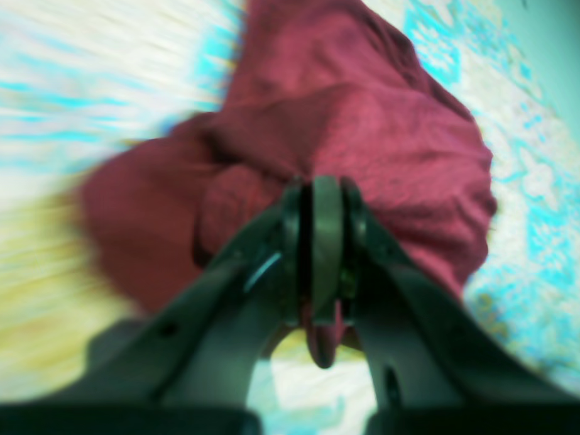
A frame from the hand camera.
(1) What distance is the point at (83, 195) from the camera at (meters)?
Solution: 0.188 meters
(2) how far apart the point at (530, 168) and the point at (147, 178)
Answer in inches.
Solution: 16.8 inches
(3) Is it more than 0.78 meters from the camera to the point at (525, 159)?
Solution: No
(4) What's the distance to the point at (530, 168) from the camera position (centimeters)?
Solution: 39.6 centimeters
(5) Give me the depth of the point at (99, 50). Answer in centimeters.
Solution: 21.3 centimeters
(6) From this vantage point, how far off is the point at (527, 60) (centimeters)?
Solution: 47.0 centimeters
